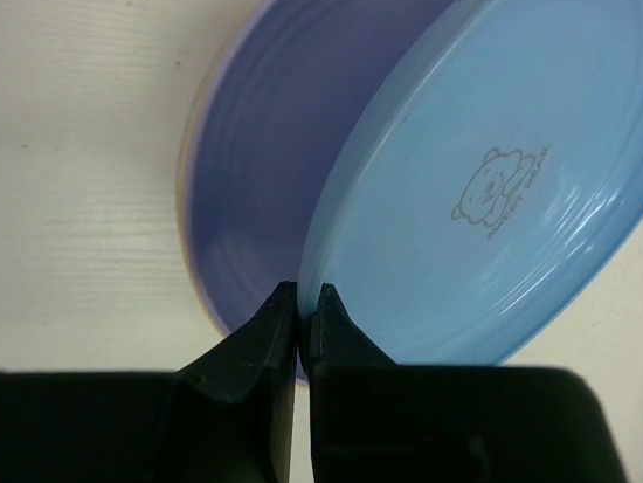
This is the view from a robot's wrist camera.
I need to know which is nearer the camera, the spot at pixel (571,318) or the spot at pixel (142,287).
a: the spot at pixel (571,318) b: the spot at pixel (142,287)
b
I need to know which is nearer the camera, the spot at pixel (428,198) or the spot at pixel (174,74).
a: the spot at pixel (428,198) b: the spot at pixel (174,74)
a
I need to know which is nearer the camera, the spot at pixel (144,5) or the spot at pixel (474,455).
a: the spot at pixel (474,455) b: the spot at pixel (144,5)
a
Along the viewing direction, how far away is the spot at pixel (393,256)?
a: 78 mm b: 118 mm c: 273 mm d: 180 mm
d
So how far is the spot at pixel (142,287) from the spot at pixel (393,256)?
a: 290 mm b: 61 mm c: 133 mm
c
